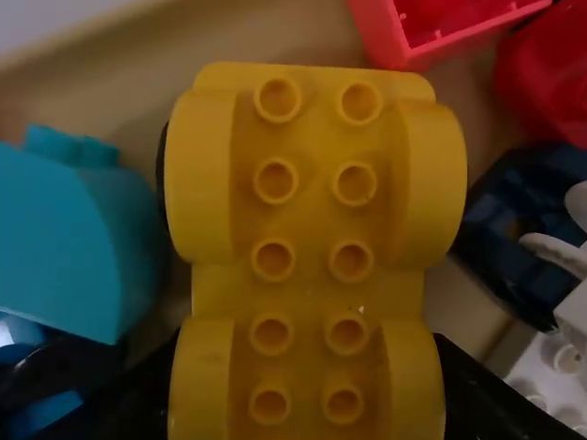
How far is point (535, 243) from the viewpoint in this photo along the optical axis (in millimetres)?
78

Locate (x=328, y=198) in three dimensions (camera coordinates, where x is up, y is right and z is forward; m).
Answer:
(0.004, 0.007, 0.071)

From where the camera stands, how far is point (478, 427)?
0.063 metres

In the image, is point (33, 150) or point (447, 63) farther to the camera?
point (447, 63)

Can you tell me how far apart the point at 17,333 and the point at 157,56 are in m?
0.073

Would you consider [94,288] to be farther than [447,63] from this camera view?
No

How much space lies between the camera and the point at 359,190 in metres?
0.070

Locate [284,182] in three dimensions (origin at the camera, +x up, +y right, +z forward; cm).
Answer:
(0.7, -0.2, 7.0)

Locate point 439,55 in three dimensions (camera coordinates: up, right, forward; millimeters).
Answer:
(39, 34, 85)

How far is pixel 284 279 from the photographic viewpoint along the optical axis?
71 mm

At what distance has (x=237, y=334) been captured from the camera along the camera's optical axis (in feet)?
0.241

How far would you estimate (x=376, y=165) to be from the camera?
0.071 metres

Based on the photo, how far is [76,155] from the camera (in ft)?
0.257

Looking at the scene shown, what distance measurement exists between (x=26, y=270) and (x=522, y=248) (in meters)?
0.103

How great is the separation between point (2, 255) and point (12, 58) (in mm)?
53

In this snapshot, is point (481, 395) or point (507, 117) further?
point (507, 117)

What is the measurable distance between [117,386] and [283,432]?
3.4 centimetres

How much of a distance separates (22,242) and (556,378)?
130 millimetres

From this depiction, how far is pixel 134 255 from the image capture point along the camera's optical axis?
7.8cm

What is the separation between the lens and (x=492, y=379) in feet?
0.218
